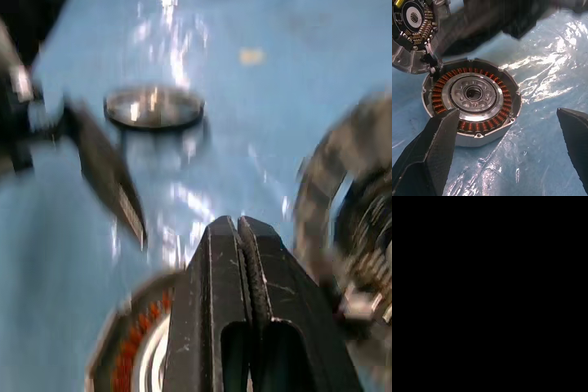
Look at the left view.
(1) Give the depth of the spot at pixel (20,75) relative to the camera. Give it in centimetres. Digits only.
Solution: 13
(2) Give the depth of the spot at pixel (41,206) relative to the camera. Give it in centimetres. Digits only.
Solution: 24
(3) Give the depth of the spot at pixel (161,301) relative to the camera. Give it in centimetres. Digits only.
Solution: 15
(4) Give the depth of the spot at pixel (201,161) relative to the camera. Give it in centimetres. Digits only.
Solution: 25
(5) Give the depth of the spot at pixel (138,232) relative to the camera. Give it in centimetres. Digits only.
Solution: 13
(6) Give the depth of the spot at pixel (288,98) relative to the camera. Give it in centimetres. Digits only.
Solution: 29
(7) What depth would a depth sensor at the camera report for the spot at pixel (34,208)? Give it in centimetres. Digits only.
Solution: 24
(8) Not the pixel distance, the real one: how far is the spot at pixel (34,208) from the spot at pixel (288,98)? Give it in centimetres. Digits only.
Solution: 23
